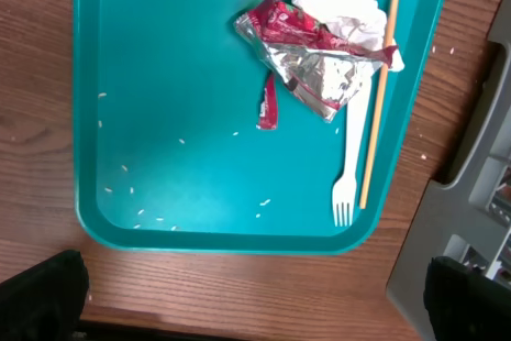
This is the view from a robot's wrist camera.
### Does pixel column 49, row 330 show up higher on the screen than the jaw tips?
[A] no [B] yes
[A]

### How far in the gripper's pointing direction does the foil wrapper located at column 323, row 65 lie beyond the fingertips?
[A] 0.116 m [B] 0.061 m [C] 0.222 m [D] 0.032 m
[C]

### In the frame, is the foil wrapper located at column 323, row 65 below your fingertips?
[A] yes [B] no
[B]

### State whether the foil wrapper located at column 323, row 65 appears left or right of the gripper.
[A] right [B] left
[A]

